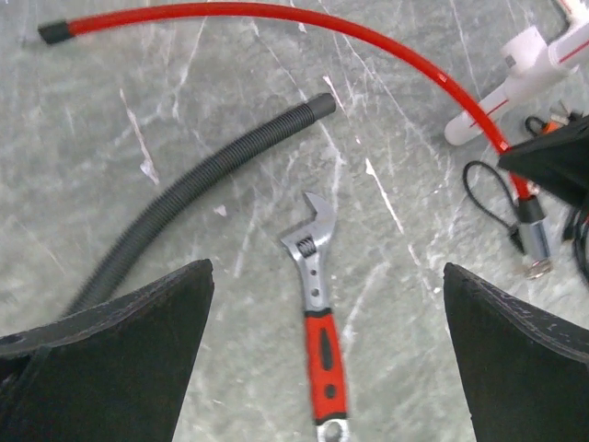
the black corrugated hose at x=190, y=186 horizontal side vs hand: left
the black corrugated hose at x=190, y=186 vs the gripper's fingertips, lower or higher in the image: higher
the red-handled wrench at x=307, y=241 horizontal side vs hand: left
